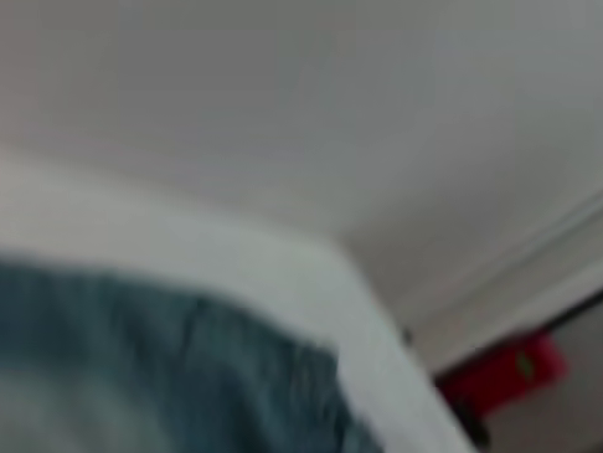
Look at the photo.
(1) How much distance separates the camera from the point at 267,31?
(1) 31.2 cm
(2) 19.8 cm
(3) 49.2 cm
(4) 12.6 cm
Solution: 3
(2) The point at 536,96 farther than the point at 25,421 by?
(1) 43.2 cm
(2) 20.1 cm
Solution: 1
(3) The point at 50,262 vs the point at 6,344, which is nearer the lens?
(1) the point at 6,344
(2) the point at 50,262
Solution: 1
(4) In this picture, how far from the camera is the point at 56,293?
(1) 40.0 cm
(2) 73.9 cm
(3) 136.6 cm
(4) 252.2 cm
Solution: 1
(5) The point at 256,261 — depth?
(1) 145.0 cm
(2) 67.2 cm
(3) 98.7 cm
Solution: 2
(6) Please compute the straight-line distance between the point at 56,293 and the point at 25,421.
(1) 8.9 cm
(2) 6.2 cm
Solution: 1
